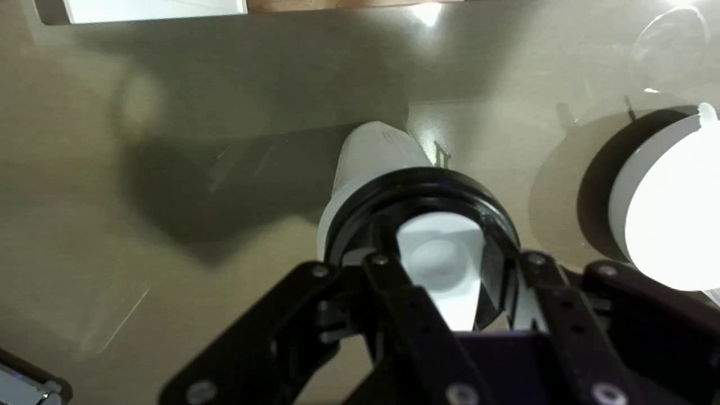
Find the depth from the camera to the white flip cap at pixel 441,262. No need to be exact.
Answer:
Around 7 inches.
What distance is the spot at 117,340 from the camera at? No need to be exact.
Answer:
It's 18 inches away.
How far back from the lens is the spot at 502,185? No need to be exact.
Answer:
Roughly 16 inches.
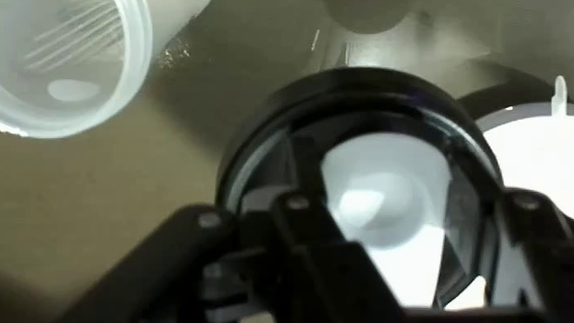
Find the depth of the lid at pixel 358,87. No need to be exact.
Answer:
Around 7 inches.
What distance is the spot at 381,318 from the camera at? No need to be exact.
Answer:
It's 3 inches away.
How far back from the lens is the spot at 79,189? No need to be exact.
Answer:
Roughly 19 inches.
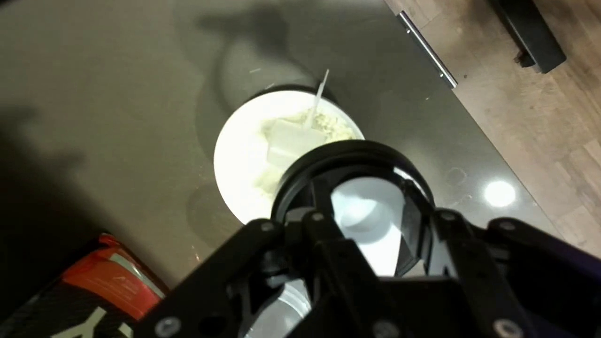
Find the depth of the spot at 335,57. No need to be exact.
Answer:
Around 15 inches.
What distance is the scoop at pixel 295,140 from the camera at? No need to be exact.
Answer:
It's 13 inches away.
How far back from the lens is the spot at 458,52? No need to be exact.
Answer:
Roughly 47 inches.
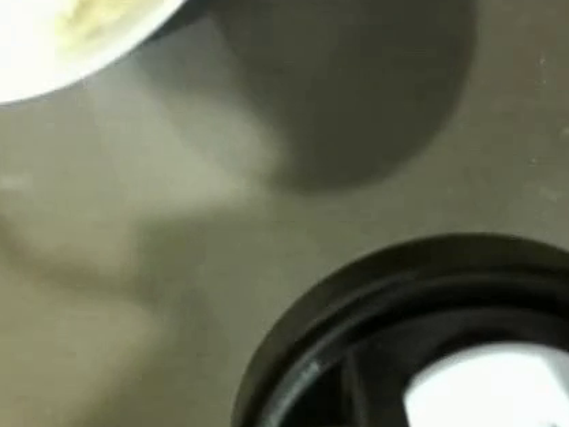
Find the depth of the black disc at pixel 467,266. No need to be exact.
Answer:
Around 7 inches.
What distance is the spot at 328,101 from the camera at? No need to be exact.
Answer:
It's 13 inches away.
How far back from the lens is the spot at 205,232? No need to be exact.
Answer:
Roughly 13 inches.
